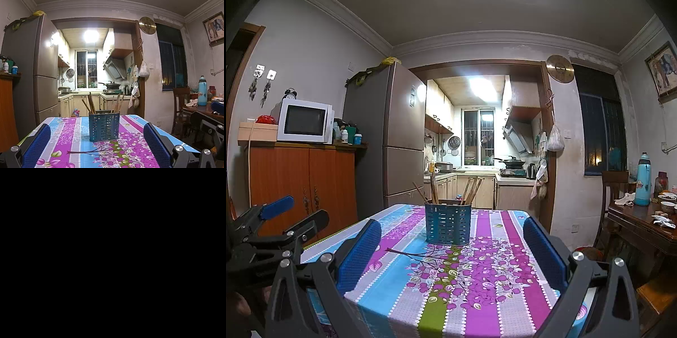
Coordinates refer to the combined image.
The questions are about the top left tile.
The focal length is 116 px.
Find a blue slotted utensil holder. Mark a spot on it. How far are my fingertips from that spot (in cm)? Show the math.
Where the fingertips would meet: at (96, 120), depth ≈ 13.1 cm
Blue slotted utensil holder: at (103, 126), depth ≈ 50.8 cm
Ahead = object depth - fingertip depth = 50.8 - 13.1 = 37.7 cm
Right of the fingertips ≈ 3.5 cm
Down from the fingertips ≈ 13.2 cm
Distance = √(ahead² + right² + down²) = √(37.7² + 3.5² + 13.2²) = 40.1 cm
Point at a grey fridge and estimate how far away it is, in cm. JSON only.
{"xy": [36, 78], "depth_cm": 98.3}
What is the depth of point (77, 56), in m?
3.872
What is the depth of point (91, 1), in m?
1.581
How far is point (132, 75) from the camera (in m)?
2.122
